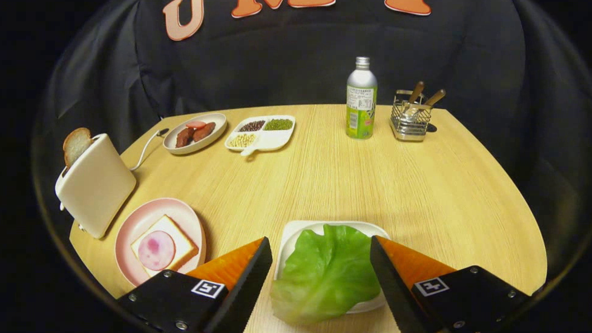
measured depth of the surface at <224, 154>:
0.440 metres.
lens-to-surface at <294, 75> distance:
0.623 metres.
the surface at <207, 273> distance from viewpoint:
0.089 metres.
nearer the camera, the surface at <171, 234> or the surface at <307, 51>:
The surface at <171, 234>.
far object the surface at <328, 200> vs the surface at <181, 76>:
The surface at <181, 76>.
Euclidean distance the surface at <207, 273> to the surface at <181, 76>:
1.027 metres.
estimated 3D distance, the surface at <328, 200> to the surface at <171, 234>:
0.246 metres.
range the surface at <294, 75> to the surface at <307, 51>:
0.109 metres.
